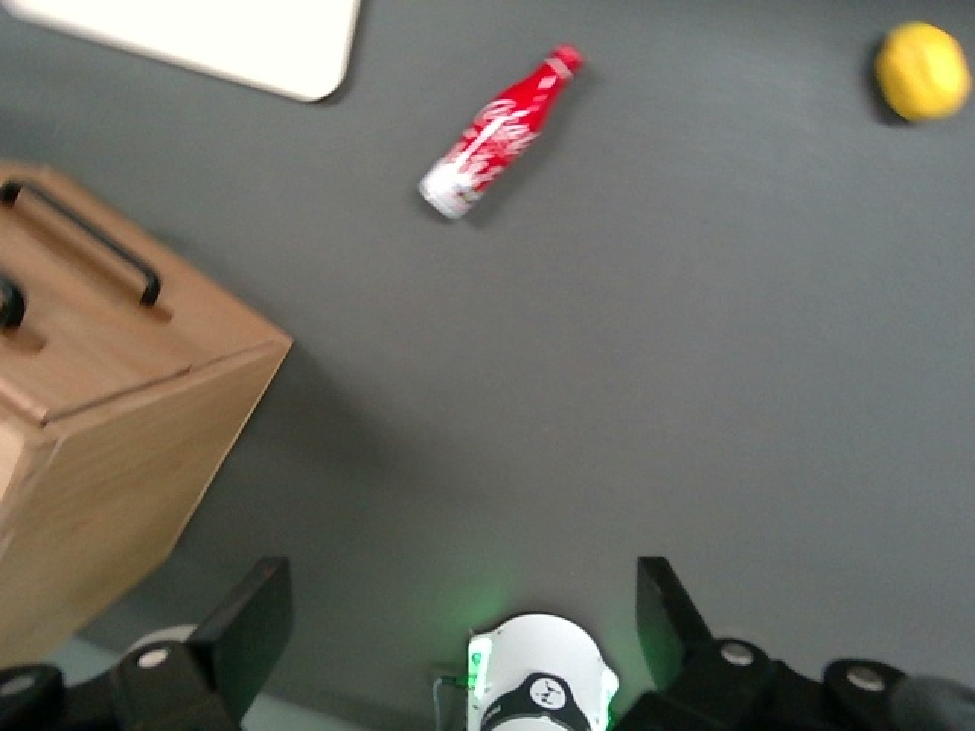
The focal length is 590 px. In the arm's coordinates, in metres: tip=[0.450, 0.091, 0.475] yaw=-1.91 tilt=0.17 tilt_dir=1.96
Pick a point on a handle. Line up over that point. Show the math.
Handle: at (15, 305)
Going straight down, the gripper lands at: (546, 304)
Error right in the image ≈ -0.359 m
Error up in the image ≈ 0.039 m
Image right, in the arm's axes = (cos(yaw), sin(yaw)) = (cos(-1.91), sin(-1.91)) = (-0.333, -0.943)
Image up, in the arm's axes = (-sin(yaw), cos(yaw)) = (0.943, -0.333)
Move = error right × image right + error up × image up = -0.359 × (-0.333, -0.943) + 0.039 × (0.943, -0.333) = (0.156, 0.326) m
Target = tip + move = (0.450, 0.091) + (0.156, 0.326) = (0.606, 0.417) m
Distance to move = √(0.156² + 0.326²) = 0.361 m
Already lined up (within 0.02 m)? 0.361 ≥ 0.02, so no
